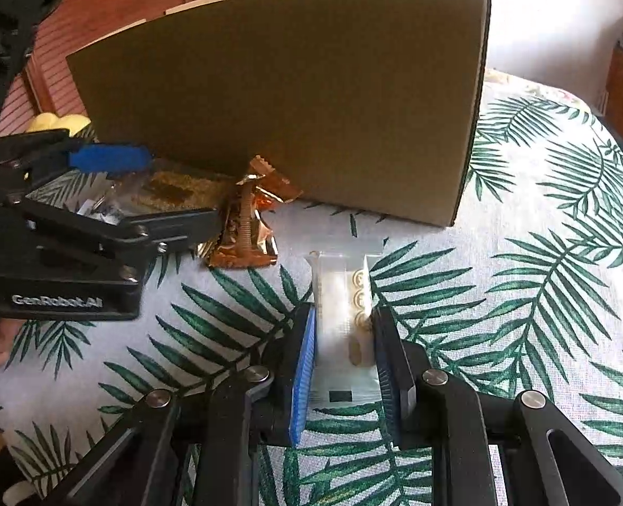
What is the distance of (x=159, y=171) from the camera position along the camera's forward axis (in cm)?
19.3

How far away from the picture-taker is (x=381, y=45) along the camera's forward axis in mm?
106

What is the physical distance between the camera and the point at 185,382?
129 mm

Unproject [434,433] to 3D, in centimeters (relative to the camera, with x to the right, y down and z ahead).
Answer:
(2.8, 4.4, 6.5)

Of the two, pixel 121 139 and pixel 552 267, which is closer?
pixel 552 267

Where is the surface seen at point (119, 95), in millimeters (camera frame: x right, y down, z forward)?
(-142, -108, 184)

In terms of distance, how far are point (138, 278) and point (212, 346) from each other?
54 millimetres

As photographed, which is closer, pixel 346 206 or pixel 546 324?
pixel 546 324

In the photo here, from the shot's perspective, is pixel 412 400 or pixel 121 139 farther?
pixel 121 139

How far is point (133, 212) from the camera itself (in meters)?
0.177

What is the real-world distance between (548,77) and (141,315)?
2.206 meters

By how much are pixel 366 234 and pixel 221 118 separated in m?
0.105

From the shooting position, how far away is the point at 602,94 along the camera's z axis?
47.39 inches

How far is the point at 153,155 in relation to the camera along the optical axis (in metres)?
0.222

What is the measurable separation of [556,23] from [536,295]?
202.8cm

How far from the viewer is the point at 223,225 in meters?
0.170

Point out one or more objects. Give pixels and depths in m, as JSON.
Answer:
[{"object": "copper snack", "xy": [247, 227], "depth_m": 0.166}, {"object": "box", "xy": [289, 95], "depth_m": 0.141}, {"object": "tablecloth", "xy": [564, 291], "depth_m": 0.129}, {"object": "white cookie packet", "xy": [344, 307], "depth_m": 0.117}, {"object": "rice packet", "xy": [178, 190], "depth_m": 0.183}]

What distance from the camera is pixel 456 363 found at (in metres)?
0.119
